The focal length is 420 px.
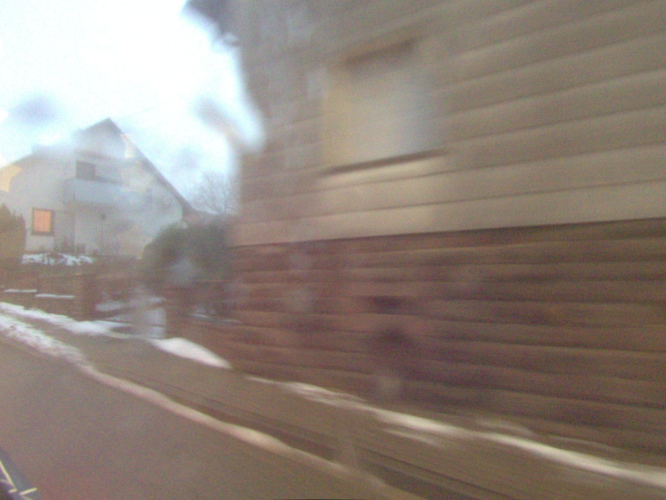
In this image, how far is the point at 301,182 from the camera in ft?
15.5

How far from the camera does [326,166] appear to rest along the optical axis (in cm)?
457

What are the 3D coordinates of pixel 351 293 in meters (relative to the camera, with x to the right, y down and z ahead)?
(0.19, 0.44, 4.36)

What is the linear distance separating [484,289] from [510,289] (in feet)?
0.68

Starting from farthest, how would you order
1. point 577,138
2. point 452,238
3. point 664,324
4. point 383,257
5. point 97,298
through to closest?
point 97,298 → point 383,257 → point 452,238 → point 577,138 → point 664,324

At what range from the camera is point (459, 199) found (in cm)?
384

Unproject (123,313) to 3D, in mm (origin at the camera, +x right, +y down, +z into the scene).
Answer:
(-4168, 1238, 8191)

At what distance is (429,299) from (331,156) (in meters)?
1.83

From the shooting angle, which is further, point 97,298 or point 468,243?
point 97,298

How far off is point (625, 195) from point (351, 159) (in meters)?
2.52

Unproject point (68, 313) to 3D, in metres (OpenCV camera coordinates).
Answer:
(-6.24, 1.45, 9.66)

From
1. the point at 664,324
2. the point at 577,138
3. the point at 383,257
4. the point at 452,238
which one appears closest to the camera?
the point at 664,324

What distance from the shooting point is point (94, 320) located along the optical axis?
9.05 meters

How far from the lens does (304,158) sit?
4.70 meters

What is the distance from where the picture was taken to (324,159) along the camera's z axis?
4579 mm

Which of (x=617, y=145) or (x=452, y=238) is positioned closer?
(x=617, y=145)

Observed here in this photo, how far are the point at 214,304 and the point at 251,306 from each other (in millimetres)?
796

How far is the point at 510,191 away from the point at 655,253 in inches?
43.7

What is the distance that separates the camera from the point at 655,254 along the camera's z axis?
3.14 m

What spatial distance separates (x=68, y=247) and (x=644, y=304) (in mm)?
24254

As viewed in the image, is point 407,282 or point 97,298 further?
point 97,298

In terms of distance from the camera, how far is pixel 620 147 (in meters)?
3.26

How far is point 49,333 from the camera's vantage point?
8.21 meters
